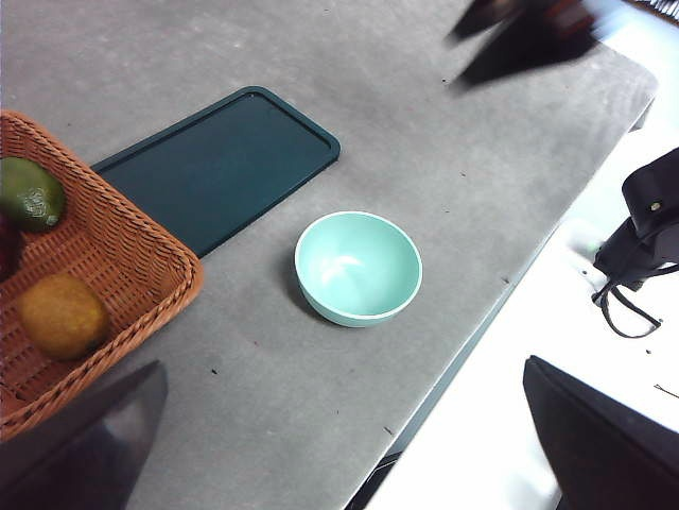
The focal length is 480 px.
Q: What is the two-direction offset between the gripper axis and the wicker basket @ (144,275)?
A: Left: 18.4 cm, down: 9.9 cm
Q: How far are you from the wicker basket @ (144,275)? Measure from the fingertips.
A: Around 36.3 cm
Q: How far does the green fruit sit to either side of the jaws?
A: Left: 27.5 cm
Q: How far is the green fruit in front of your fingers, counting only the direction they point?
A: Around 30.7 cm
